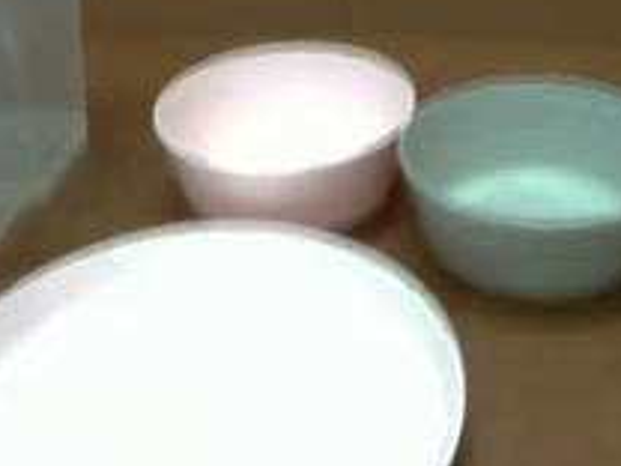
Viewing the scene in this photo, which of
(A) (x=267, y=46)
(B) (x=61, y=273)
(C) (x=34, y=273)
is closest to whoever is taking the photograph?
(B) (x=61, y=273)

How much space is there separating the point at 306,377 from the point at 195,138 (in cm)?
17.0

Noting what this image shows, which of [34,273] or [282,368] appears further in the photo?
[34,273]

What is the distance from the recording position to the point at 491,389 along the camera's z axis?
1.161 feet

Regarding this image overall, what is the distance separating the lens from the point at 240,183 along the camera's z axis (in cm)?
42.1

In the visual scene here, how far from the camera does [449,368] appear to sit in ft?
1.126

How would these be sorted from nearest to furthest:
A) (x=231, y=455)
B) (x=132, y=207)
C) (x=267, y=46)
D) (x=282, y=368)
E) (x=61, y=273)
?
(x=231, y=455) < (x=282, y=368) < (x=61, y=273) < (x=132, y=207) < (x=267, y=46)

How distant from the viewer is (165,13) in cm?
64.7

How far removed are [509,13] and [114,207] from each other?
11.09 inches

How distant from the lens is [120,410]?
1.176ft

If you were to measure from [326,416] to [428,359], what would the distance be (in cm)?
4.2

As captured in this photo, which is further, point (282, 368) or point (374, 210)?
point (374, 210)

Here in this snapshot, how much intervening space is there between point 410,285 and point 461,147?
9.7 cm

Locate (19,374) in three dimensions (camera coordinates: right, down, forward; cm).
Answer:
(-10.7, 5.2, 38.0)

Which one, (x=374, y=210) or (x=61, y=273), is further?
(x=374, y=210)

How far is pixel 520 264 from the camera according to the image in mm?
370

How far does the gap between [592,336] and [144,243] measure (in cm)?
18.6

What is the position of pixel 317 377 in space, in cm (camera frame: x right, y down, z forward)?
(0.4, 5.2, 36.5)

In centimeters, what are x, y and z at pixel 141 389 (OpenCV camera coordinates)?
(-6.0, 5.6, 36.8)

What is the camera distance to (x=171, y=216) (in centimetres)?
46.2

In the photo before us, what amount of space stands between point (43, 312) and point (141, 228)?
0.070m

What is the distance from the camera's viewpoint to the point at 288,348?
1.248 ft

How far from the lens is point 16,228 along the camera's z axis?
0.460 metres
